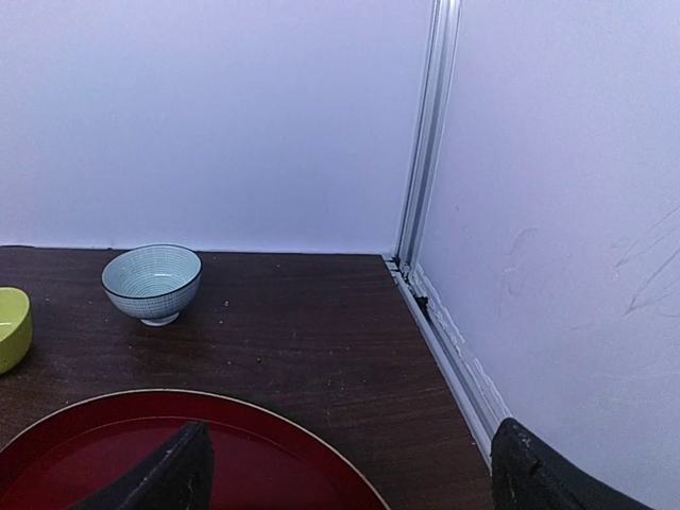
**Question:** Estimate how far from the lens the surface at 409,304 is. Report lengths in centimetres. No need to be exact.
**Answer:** 46 cm

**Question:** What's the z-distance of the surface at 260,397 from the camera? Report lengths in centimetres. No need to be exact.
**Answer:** 29 cm

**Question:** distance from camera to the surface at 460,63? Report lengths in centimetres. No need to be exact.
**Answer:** 41 cm

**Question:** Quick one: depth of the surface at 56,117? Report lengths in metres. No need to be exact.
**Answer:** 0.40 m

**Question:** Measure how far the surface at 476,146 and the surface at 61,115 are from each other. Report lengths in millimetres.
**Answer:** 589 mm

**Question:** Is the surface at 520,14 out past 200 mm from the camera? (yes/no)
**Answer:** yes

